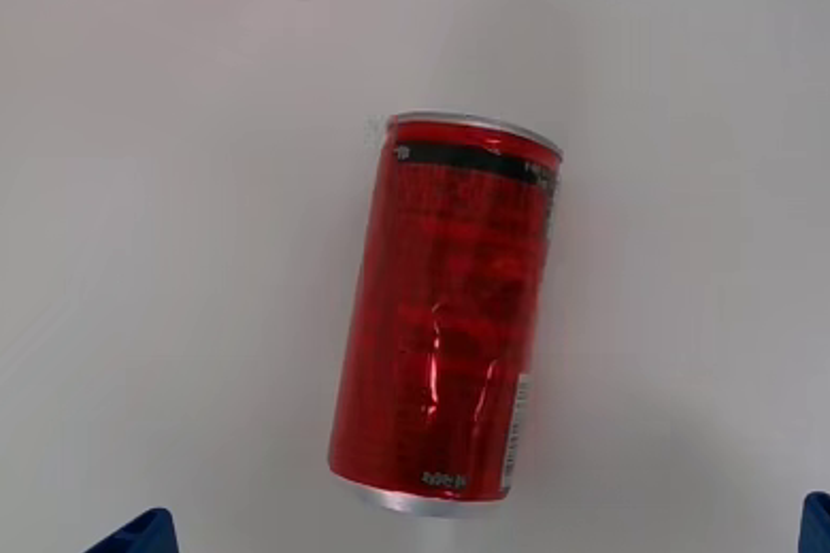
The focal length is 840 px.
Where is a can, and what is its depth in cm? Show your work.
Location: (447, 315)
Endpoints: (412, 509), (477, 121)
Apparent size = sqrt((477 - 412)^2 + (509 - 121)^2) = 393 px
Physical size: about 10.4 cm
Depth = focal length * physical size / apparent size = 840 * 10.4 / 393 = 22.2 cm
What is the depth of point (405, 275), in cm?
22.2
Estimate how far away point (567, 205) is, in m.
0.256
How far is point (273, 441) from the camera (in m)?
0.279
